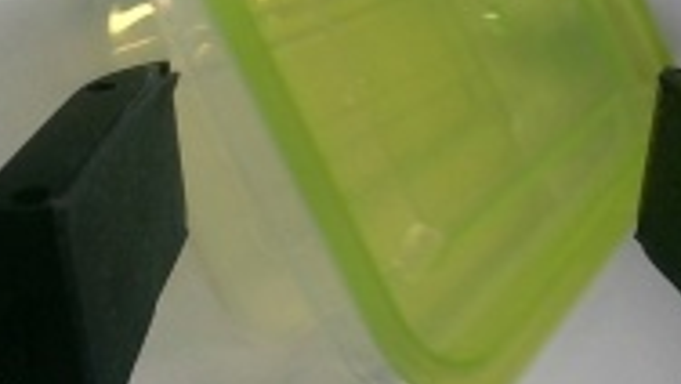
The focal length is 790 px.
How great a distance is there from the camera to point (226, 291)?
0.160 m

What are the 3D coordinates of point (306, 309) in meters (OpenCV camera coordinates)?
(-0.007, 0.025, 0.174)

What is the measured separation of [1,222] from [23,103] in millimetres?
76

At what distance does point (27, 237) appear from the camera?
2.85 inches

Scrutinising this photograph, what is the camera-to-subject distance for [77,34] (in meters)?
0.152

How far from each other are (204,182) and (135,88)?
69 millimetres

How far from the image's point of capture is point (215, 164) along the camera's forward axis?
16.6 centimetres

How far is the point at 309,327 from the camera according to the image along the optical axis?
0.567 ft

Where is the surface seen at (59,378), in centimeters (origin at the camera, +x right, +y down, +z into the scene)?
(-2.7, 1.8, 7.8)

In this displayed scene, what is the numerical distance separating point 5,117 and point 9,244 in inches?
2.87

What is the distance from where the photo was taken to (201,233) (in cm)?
16.0

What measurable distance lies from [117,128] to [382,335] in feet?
0.177

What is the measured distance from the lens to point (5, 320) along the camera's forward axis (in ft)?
0.245

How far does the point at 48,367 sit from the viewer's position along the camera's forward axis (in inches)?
3.07

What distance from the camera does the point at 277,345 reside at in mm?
165

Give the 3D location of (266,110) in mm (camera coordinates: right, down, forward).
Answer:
(-10, -11, 105)
